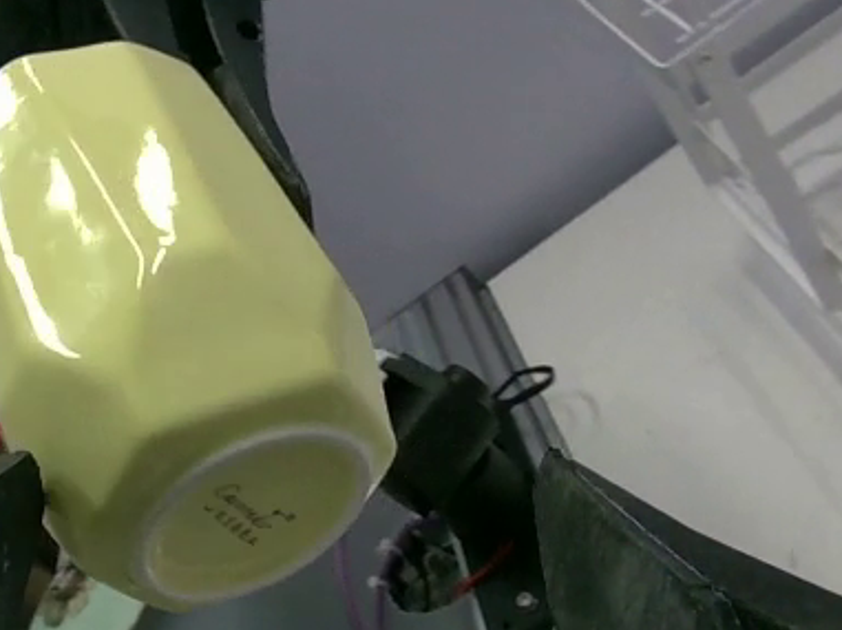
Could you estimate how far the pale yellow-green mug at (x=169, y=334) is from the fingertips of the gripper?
about 0.031 m
